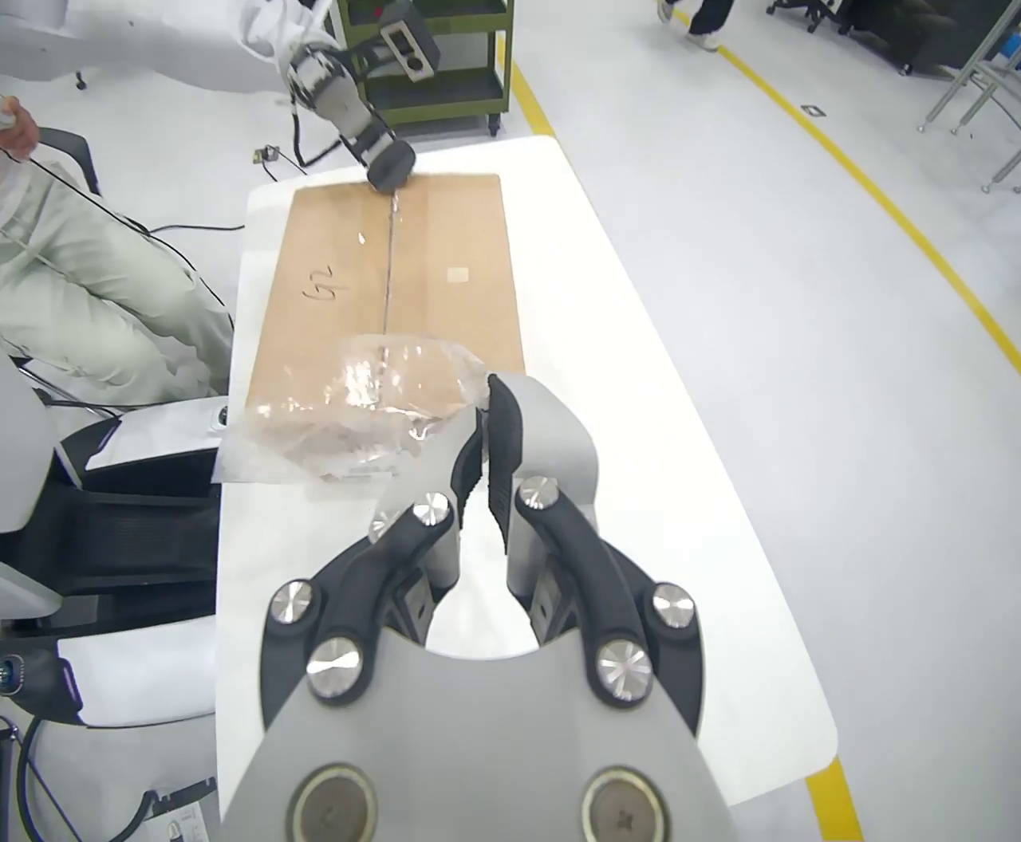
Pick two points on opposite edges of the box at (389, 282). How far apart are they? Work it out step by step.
Actual size ≈ 24.0 cm
Edges: (269, 296), (511, 268)
Size in pixels = √((511 − 269)² + (296 − 268)²) = 244 px
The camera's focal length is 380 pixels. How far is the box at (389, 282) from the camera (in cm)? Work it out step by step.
Distance = focal length × actual size / size in pixels = 380 × 24.0 / 244 = 37.4 cm
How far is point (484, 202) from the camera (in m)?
0.414
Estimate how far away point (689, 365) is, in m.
1.203
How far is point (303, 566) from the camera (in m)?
0.414
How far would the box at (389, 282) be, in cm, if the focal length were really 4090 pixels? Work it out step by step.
Distance = focal length × actual size / size in pixels = 4090 × 24.0 / 244 = 402.3 cm
